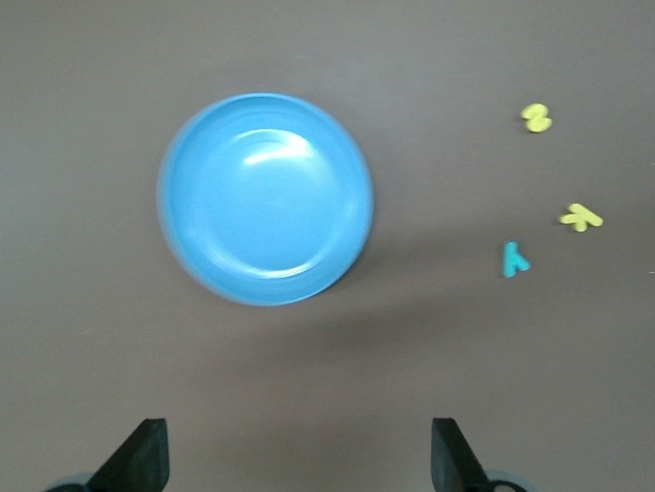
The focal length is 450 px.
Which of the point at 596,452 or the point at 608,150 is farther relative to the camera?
the point at 596,452

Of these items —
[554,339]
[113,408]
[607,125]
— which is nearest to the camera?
[607,125]

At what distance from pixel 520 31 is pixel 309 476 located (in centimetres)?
50.0

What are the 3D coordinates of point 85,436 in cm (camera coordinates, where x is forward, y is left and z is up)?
(50.5, 27.9, -21.9)

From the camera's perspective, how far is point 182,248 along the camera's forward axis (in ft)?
1.429

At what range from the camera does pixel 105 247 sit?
18.31 inches

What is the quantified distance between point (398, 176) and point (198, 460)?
384 millimetres

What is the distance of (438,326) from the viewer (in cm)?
45.3

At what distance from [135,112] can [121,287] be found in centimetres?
18.0

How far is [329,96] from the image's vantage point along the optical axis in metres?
0.424

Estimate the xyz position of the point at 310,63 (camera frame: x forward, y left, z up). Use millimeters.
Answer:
(421, 16, 170)

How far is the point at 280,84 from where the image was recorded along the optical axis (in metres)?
0.425

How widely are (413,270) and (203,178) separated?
0.225m

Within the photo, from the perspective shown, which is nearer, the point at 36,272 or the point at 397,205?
the point at 397,205

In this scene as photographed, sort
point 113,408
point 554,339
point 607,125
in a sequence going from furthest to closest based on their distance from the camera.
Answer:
point 113,408 → point 554,339 → point 607,125

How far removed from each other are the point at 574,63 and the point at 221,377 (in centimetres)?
46.3

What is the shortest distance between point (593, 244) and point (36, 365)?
604 mm

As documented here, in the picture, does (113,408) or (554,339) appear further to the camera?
(113,408)

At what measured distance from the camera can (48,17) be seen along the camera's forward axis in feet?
1.411

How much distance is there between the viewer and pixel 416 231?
1.441 feet

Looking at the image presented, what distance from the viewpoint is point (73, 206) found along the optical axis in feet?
1.509

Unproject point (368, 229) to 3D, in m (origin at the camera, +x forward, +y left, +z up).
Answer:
(0.442, -0.041, 0.016)

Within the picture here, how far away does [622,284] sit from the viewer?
433 millimetres
